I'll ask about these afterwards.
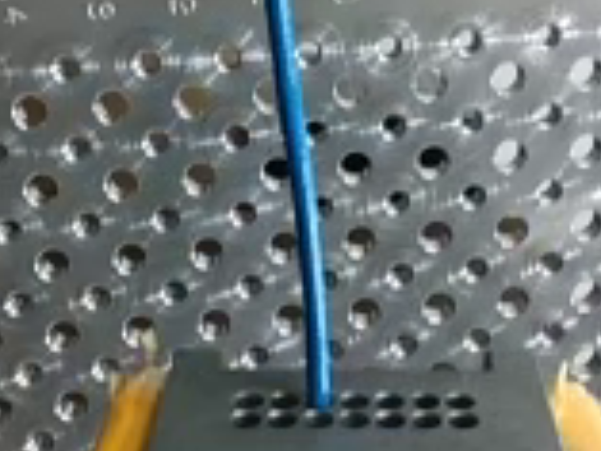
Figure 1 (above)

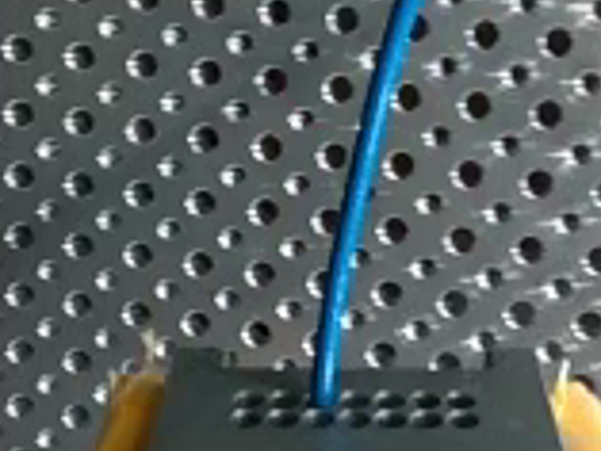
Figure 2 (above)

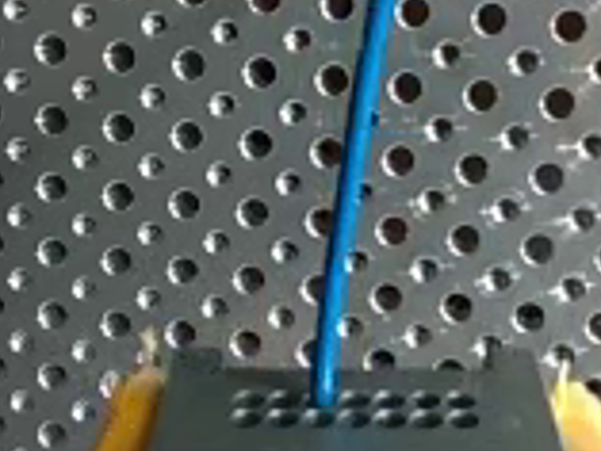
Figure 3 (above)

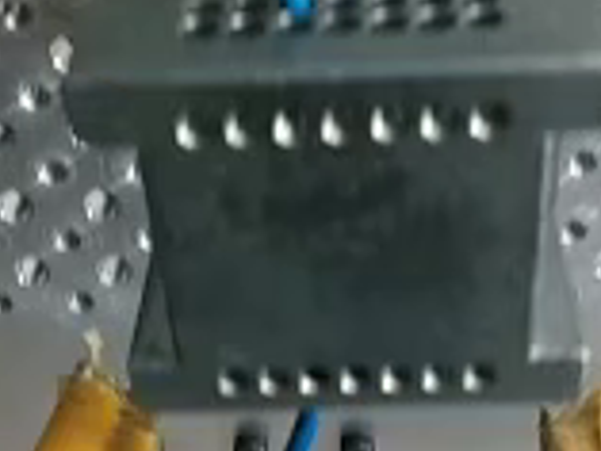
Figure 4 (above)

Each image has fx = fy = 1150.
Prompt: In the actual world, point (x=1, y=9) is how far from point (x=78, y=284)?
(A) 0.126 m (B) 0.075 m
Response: B

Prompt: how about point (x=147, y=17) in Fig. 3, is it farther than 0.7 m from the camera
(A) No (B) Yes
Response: A

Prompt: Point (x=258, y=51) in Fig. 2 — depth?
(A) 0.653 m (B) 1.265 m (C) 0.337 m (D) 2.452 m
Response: C

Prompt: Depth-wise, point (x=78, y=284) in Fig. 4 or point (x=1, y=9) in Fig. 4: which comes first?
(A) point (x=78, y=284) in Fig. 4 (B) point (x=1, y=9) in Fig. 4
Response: B

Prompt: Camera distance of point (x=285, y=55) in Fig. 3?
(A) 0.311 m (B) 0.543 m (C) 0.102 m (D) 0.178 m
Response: A

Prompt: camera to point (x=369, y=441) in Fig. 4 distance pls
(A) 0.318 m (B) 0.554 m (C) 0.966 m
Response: A

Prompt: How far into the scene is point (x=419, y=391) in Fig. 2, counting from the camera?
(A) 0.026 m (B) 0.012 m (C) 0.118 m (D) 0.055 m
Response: C

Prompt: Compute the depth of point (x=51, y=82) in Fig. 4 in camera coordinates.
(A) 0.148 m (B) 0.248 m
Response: B

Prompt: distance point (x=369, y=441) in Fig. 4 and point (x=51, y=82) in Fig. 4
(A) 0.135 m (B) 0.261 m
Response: A

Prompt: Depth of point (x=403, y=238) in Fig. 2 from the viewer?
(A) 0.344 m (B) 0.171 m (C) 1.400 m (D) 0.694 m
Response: A

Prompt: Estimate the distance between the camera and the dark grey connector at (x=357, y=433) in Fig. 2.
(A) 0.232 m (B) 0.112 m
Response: B

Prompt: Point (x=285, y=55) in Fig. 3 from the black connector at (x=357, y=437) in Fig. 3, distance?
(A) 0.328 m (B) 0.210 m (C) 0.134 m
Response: B

